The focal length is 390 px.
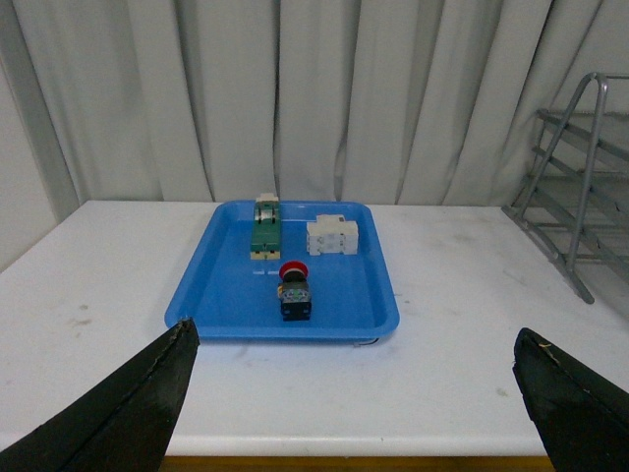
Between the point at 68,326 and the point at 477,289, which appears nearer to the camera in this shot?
the point at 68,326

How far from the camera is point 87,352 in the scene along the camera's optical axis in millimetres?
432

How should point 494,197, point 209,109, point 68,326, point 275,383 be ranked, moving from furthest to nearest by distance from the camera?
point 494,197, point 209,109, point 68,326, point 275,383

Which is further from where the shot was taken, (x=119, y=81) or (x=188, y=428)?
(x=119, y=81)

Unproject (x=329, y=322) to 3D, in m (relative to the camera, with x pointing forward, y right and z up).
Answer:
(0.479, 0.019, -0.098)

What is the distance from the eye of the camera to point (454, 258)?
603mm

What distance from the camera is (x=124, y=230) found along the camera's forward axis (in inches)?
26.03

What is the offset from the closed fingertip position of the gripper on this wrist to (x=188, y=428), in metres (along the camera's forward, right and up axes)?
(0.255, -0.124, -0.149)

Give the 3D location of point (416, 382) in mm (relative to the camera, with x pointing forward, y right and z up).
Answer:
(404, 105, -145)

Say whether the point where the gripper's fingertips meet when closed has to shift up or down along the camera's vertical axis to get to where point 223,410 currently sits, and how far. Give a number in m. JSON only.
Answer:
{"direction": "down", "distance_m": 0.140}

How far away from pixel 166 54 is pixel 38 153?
0.270m

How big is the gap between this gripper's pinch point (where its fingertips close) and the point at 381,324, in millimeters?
360

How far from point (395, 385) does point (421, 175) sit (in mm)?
420

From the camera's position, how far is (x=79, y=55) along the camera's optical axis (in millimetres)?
582

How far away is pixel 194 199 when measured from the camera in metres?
0.721

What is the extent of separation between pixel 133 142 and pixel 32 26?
0.653 feet

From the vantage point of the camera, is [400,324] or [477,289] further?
[477,289]

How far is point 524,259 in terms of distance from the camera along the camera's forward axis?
1.976ft

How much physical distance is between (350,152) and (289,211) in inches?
5.76

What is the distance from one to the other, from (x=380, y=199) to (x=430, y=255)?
0.169 meters

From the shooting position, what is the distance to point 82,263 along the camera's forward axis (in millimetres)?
578

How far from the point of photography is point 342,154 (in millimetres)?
688

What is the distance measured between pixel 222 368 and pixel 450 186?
1.698 ft

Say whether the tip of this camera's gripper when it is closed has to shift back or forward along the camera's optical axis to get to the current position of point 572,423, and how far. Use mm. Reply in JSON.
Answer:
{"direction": "back", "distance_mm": 22}

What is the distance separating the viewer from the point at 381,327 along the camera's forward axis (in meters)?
0.432

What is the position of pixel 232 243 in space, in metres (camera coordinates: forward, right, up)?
(0.630, -0.131, -0.003)

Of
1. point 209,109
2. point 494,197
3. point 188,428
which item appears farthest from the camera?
point 494,197
